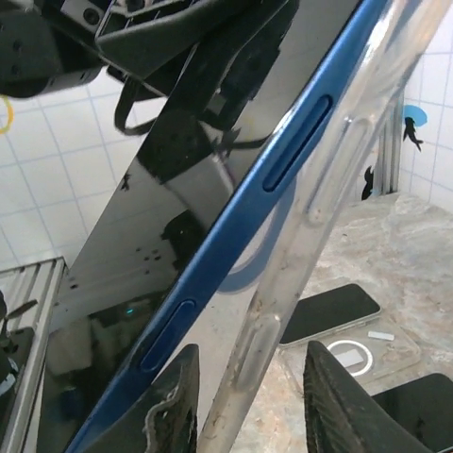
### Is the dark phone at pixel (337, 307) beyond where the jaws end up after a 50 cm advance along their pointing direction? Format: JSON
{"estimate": false}

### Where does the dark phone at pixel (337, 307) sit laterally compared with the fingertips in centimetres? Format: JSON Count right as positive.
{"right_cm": 11.7}

